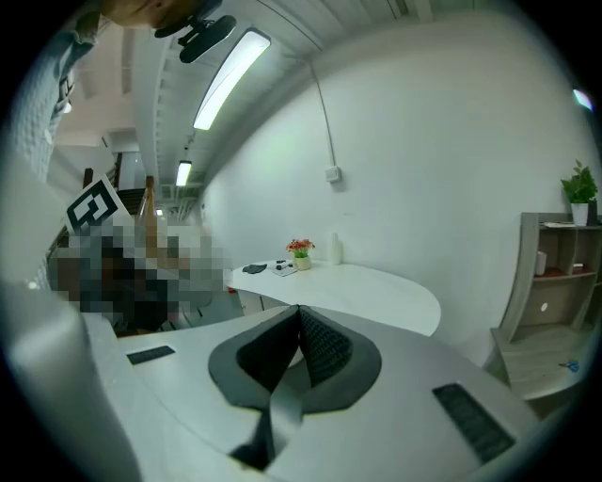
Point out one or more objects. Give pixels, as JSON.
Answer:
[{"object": "drawer", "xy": [555, 302]}, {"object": "potted plant", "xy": [580, 189]}]

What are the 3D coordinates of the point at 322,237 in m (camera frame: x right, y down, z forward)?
(0.146, -0.011, 0.993)

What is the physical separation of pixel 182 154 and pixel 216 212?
130.6 centimetres

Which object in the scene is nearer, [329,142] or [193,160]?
[329,142]

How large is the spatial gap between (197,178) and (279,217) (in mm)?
3374

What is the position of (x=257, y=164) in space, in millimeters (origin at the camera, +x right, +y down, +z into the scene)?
(-480, -816, 1413)

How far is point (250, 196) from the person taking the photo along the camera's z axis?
5.182ft

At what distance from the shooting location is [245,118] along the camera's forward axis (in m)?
1.499

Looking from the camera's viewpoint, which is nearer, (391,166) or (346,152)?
(391,166)

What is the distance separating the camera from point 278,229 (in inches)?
51.29

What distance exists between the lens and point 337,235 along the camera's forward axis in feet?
2.922

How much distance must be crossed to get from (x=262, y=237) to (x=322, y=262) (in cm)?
78.2

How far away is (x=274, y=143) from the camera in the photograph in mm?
1194

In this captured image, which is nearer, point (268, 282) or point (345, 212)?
point (268, 282)

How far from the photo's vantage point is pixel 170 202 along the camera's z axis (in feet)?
12.030

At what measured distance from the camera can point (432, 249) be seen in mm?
549

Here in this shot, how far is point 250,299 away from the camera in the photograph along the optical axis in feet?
2.546

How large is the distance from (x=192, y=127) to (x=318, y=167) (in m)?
2.029
